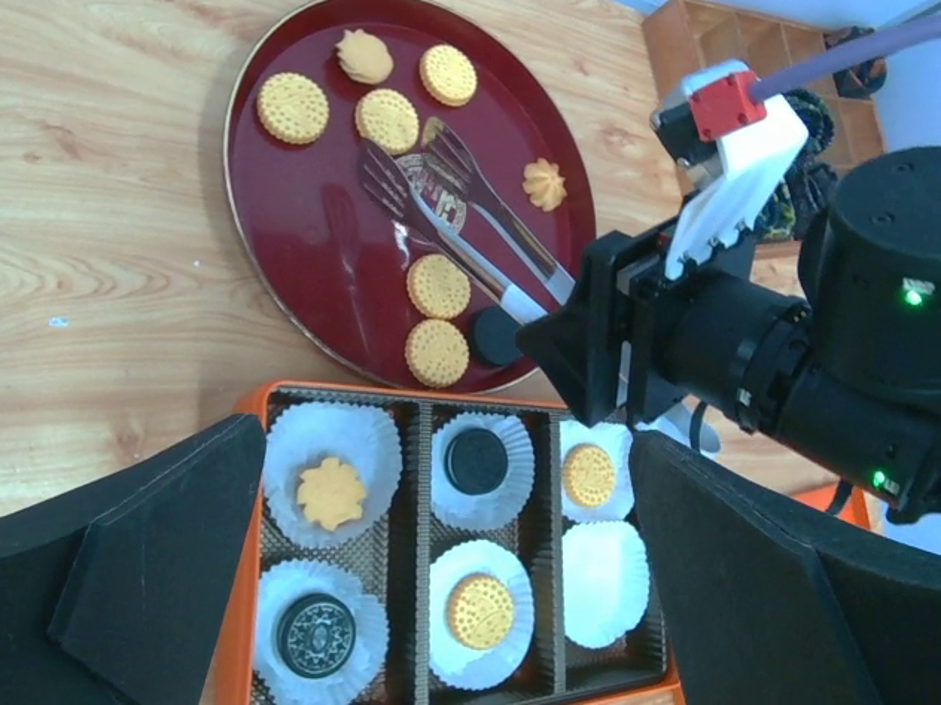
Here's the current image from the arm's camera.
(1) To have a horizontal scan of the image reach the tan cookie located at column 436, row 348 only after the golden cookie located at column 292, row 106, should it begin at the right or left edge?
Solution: Left
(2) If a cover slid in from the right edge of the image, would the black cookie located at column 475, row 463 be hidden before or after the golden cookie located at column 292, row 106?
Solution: Before
